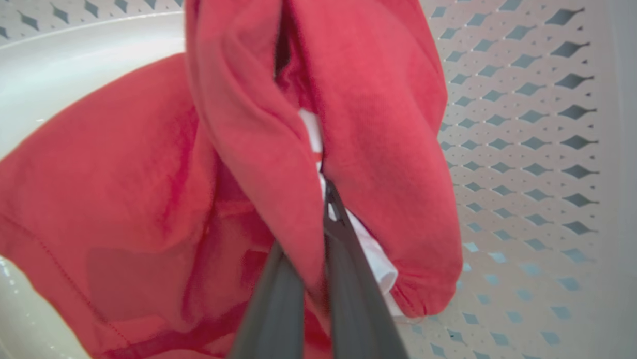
* **closer to viewer the point at (x=507, y=152) vs the point at (x=550, y=41):** the point at (x=550, y=41)
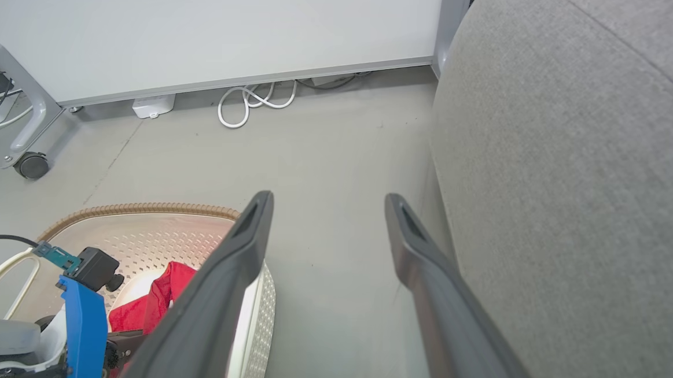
* **closer to viewer the point at (x=607, y=248) vs the point at (x=19, y=218):** the point at (x=607, y=248)
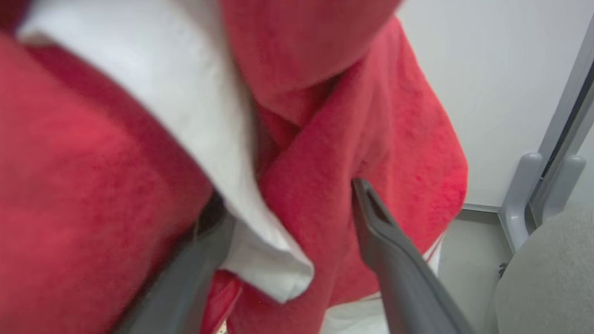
* **closer to viewer the point at (x=457, y=69) vs the point at (x=522, y=295):** the point at (x=522, y=295)
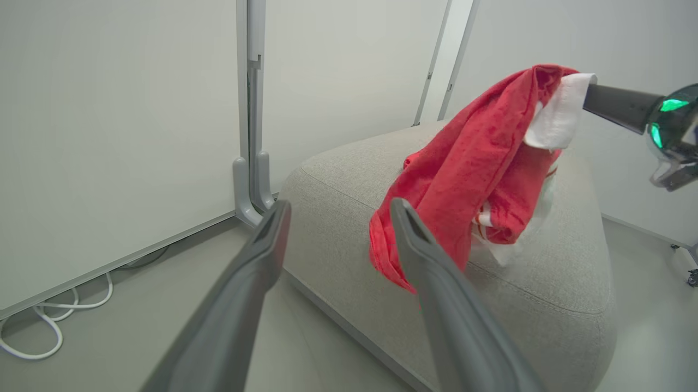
* **closer to viewer the point at (x=206, y=67) vs the point at (x=559, y=73):** the point at (x=559, y=73)
